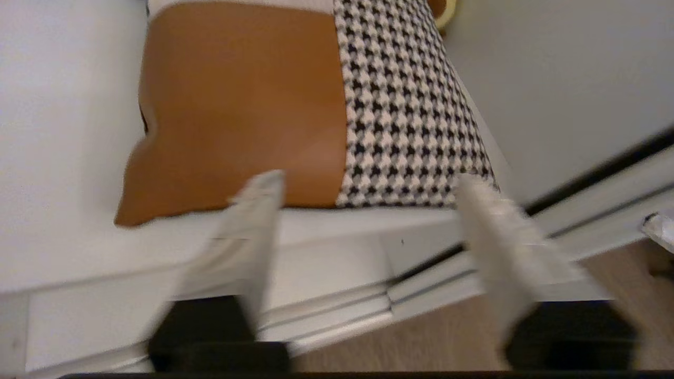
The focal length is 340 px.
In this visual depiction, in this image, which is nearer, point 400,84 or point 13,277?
point 13,277

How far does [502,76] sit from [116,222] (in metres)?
0.599

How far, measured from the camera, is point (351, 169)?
0.359 metres

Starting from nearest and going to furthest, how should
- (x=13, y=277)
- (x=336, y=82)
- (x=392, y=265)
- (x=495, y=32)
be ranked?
(x=13, y=277), (x=336, y=82), (x=495, y=32), (x=392, y=265)

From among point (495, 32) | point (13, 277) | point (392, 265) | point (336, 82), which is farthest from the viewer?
point (392, 265)

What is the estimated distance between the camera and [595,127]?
456 millimetres

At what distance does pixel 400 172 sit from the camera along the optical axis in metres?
0.387

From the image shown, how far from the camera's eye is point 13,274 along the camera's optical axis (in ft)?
0.901

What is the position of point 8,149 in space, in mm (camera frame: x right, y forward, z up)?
(-310, 319, 41)

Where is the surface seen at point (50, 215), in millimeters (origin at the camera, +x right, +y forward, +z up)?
(-258, 304, -20)

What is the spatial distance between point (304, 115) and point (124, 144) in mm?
196

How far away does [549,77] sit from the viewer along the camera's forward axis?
506 millimetres

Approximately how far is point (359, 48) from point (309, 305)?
617 millimetres

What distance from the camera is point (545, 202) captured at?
1.734 ft

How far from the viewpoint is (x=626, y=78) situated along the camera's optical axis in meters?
0.419

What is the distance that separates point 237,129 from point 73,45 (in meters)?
0.257

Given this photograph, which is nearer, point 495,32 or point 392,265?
point 495,32

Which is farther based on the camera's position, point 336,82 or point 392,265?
point 392,265

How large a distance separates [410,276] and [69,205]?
735mm

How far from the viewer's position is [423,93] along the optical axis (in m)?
0.421

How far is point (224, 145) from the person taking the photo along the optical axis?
1.016 feet

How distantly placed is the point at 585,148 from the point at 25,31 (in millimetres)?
708

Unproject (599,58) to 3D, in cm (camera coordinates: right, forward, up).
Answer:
(34.0, 44.3, 17.6)
